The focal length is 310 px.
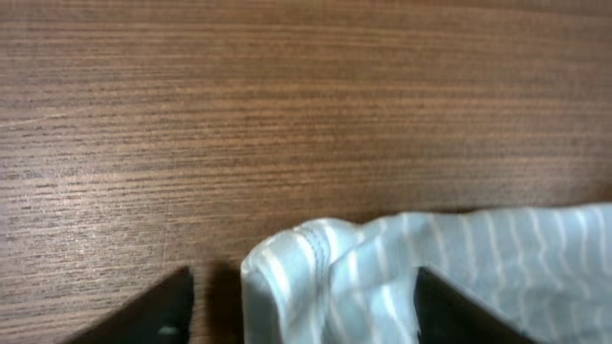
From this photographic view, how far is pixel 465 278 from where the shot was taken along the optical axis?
0.118 metres

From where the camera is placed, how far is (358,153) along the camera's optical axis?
0.122 metres

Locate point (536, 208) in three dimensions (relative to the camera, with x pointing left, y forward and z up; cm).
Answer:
(-9.5, 12.7, -1.5)

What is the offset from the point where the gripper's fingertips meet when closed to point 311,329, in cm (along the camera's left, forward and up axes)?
(-0.2, 0.6, -1.8)

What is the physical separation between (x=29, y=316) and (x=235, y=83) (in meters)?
0.104

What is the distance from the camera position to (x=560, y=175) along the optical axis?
0.430ft

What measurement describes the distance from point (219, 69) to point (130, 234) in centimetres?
6.9

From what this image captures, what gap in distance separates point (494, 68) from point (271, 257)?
4.92 inches

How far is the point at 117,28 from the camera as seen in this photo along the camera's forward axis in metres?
0.119

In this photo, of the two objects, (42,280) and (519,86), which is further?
(519,86)

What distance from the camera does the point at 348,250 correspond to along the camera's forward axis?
109mm

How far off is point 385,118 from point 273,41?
2.16 inches

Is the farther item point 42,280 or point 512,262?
point 512,262

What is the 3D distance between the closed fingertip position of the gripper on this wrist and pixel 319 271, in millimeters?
10

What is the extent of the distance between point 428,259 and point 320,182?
50mm

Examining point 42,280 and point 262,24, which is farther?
point 262,24

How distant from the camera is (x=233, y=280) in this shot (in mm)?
108

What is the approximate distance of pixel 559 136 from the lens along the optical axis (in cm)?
13.4

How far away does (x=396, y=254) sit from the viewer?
0.112 metres

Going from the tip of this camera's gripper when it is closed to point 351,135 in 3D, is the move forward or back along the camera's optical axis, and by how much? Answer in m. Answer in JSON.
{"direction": "forward", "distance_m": 0.027}

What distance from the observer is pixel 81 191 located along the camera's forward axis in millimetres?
107

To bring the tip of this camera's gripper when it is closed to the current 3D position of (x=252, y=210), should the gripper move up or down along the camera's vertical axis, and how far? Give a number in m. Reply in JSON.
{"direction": "up", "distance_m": 0.020}

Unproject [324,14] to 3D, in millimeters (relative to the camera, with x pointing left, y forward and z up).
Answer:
(-7, 130, 67)

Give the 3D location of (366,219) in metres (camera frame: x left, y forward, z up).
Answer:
(-0.023, 0.118, -0.018)

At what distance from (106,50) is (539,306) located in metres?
0.195
